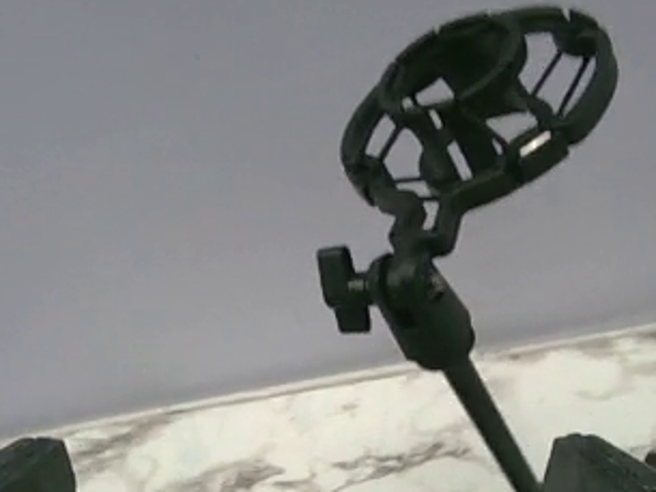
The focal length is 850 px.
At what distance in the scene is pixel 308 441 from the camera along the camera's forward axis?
0.61 meters

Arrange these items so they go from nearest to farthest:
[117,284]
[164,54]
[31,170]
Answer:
[164,54] → [31,170] → [117,284]

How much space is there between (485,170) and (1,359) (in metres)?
0.57

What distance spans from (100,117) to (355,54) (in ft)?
0.54

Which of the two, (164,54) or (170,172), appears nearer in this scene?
(164,54)

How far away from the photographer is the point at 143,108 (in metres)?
0.51

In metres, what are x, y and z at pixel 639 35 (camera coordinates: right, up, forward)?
(0.155, 0.104, 0.430)

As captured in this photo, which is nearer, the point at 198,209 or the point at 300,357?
the point at 198,209

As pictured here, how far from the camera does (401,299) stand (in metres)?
0.24

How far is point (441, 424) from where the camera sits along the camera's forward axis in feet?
1.86

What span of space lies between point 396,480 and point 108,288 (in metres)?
0.26

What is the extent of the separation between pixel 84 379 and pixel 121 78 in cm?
31.5

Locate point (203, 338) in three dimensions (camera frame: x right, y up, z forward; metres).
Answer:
(-0.097, -0.072, 0.654)

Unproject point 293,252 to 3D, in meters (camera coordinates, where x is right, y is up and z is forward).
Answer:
(-0.023, -0.005, 0.573)

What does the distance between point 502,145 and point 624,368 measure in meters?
0.32

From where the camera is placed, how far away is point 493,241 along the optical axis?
1.762ft

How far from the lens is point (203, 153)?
1.734 feet

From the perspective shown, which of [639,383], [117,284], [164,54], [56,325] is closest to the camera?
[164,54]

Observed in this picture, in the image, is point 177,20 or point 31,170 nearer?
point 177,20

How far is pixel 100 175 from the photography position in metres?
0.55

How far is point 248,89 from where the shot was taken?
1.610ft

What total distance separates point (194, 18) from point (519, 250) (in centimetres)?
23.9

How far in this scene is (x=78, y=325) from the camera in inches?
26.20
